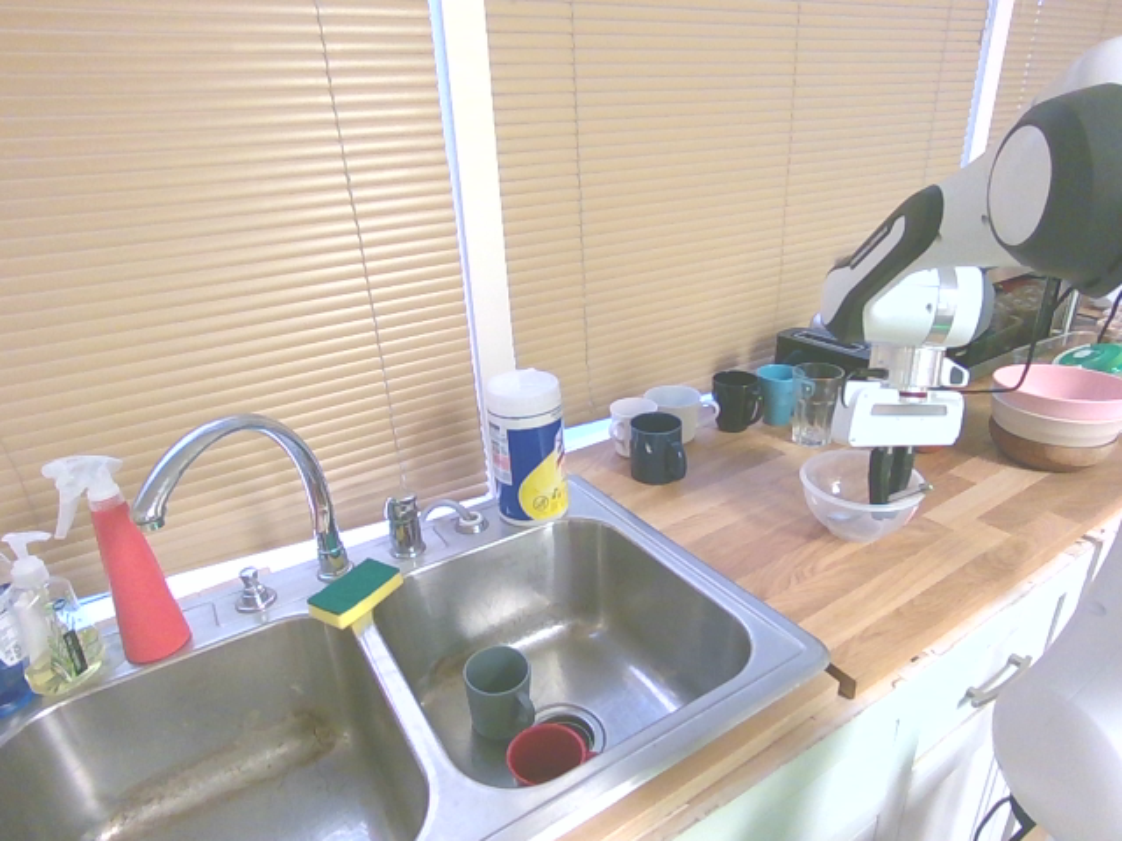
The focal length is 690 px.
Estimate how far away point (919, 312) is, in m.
0.750
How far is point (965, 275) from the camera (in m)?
0.744
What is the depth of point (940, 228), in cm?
59.7
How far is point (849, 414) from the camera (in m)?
0.842
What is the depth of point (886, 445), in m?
0.876
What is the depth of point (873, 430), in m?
0.854
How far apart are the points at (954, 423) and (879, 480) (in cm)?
13.0
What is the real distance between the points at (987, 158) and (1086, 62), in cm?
10.0
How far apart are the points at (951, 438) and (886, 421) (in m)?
0.122
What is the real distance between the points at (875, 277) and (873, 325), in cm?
9.4
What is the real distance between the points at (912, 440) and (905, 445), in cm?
1.3
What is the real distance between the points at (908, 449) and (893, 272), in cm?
31.7
